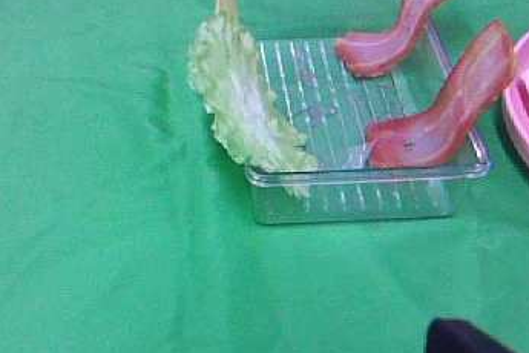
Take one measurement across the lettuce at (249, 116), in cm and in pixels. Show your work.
True span: about 9.4 cm
Opposite edges: (200, 26), (279, 170)
Apparent span = sqrt((279 - 200)^2 + (170 - 26)^2) = 164 px
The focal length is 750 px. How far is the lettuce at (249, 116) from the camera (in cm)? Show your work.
Distance from the camera = focal length * true span / apparent span = 750 * 9.4 / 164 = 43.0 cm
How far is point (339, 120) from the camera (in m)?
0.506
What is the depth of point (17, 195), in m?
0.467
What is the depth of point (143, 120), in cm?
50.9
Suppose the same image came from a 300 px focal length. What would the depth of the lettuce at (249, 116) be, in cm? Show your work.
Distance from the camera = focal length * true span / apparent span = 300 * 9.4 / 164 = 17.2 cm
